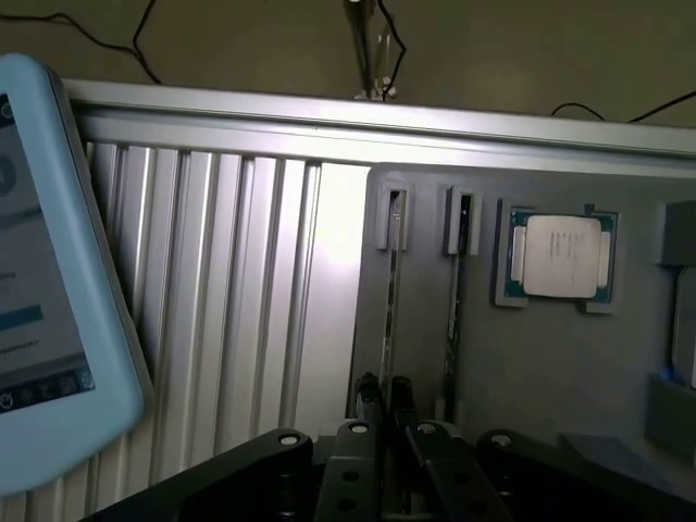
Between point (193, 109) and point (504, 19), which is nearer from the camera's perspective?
point (193, 109)

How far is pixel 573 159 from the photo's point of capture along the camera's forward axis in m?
0.244

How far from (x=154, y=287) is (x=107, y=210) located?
0.056 m

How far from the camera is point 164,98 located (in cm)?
25.4

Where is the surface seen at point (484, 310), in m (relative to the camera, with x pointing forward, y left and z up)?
(0.236, -0.076, -0.025)

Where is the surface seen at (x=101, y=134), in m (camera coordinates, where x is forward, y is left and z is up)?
(0.258, 0.149, 0.080)

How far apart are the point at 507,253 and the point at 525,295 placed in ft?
0.078

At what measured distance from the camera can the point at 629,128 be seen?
23.5 cm

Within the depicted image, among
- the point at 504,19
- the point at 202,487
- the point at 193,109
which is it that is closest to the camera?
the point at 202,487

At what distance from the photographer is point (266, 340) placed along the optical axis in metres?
0.255

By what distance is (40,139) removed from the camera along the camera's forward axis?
21.7 cm

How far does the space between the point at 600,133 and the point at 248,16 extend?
111.5cm

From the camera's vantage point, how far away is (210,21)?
111.4cm

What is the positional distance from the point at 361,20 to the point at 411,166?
0.305 m

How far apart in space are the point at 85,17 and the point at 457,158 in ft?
4.377

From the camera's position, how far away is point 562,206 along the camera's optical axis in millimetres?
231

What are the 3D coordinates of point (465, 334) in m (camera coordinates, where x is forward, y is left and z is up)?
(0.237, -0.066, -0.038)

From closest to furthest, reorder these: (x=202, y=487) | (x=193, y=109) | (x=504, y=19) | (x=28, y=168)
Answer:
1. (x=202, y=487)
2. (x=28, y=168)
3. (x=193, y=109)
4. (x=504, y=19)

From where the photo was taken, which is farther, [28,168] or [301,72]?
[301,72]

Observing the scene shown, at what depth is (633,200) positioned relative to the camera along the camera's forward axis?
0.229 meters

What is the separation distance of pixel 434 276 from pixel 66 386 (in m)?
0.208

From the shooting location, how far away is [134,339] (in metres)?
0.236

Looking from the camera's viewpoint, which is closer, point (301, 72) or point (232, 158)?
point (232, 158)
